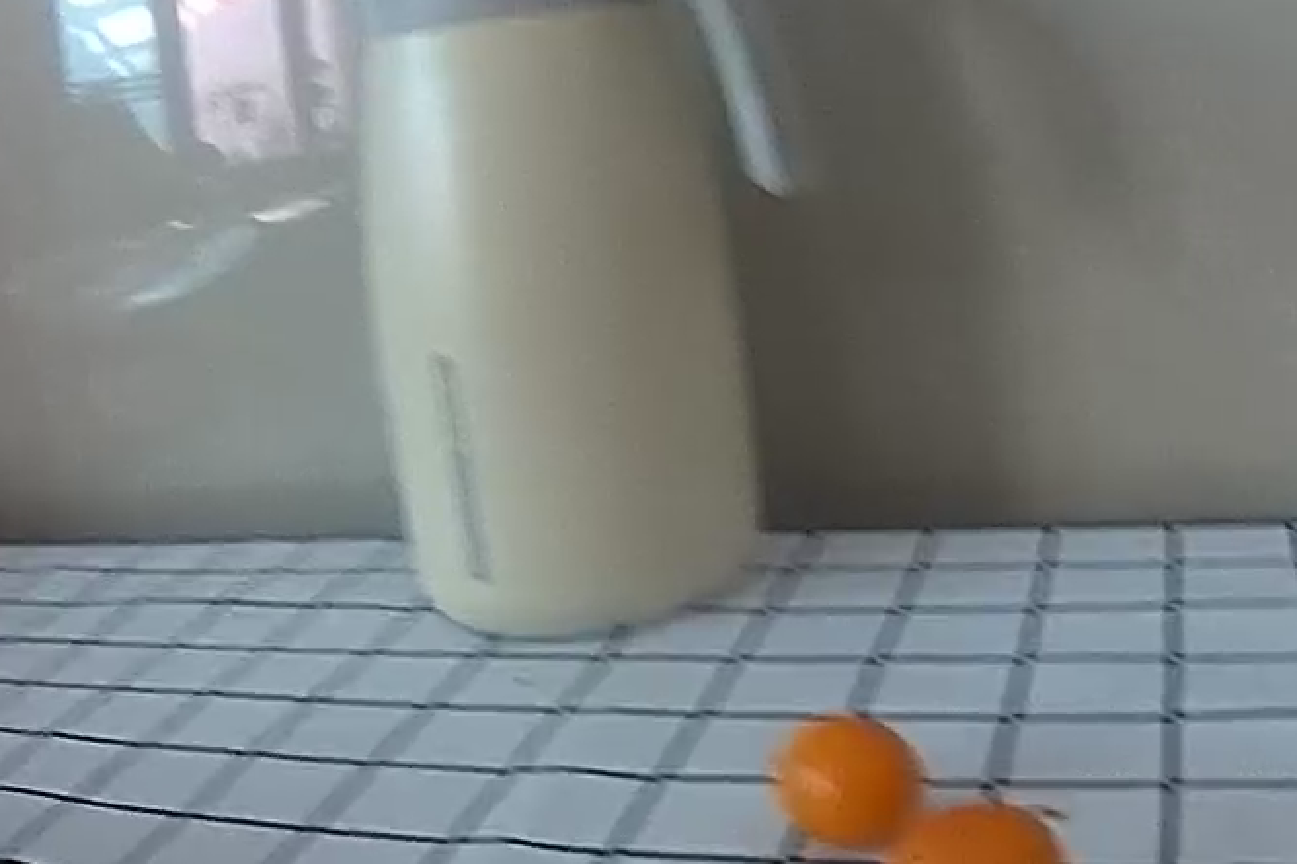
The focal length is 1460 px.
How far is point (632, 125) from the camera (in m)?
0.467
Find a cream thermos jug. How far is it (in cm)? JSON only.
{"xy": [543, 160], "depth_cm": 45.9}
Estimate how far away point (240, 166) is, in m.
0.638
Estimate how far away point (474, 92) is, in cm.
45.4
